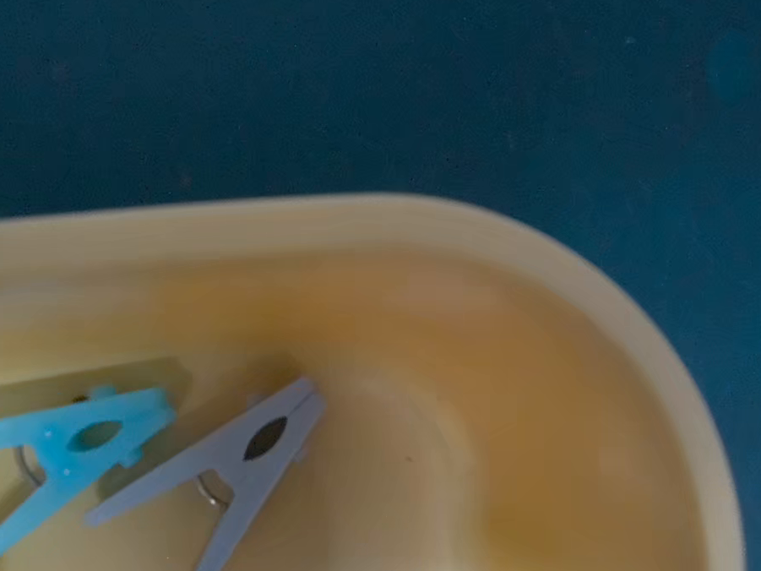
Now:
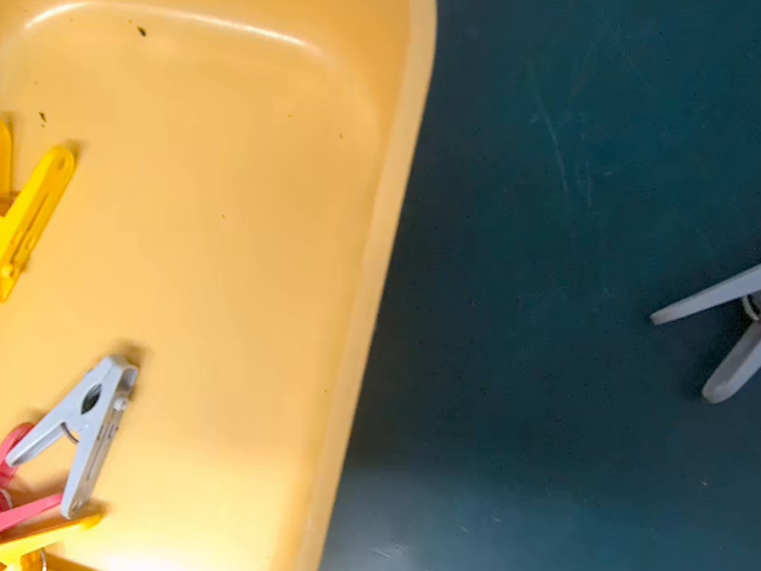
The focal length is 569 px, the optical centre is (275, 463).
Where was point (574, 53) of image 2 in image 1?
[635, 237]
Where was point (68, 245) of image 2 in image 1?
out of view
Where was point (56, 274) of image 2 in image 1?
out of view
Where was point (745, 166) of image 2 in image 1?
out of view
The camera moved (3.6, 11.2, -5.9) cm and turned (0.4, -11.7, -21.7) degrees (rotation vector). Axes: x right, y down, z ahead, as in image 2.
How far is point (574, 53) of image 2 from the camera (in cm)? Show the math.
In image 1: (635, 237)
Lens distortion: small, but non-square pixels can throw off triangulation
Estimated depth ≈ 18.0 cm
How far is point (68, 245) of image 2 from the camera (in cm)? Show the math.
In image 1: out of view, so can't triangulate
Estimated depth ≈ 20.6 cm
